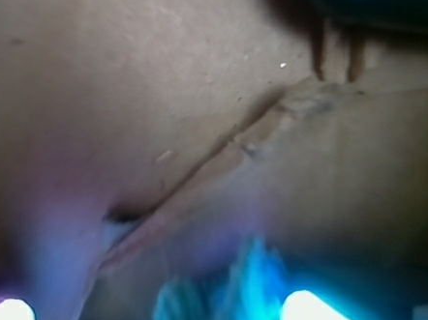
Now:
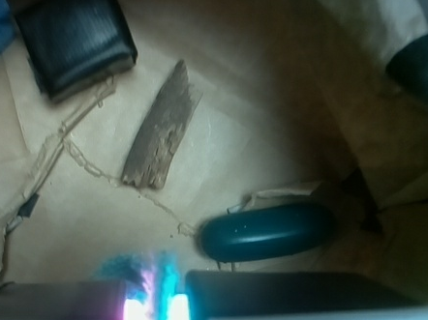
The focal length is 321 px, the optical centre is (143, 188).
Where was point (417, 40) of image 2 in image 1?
moved
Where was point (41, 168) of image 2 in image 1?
out of view
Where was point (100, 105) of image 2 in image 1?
out of view
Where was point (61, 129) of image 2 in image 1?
out of view
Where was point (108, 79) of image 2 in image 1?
out of view
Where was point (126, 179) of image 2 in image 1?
out of view
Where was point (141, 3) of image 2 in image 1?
out of view
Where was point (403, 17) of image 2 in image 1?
out of view
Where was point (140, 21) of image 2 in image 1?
out of view
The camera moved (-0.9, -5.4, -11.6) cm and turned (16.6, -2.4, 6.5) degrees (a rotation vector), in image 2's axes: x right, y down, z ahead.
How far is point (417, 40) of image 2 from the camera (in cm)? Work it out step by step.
Match in image 1: it moved, so can't triangulate
Depth by eye ≈ 8.1 cm
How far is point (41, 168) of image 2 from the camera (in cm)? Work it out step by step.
Match in image 1: out of view, so can't triangulate
Depth by eye ≈ 16.8 cm
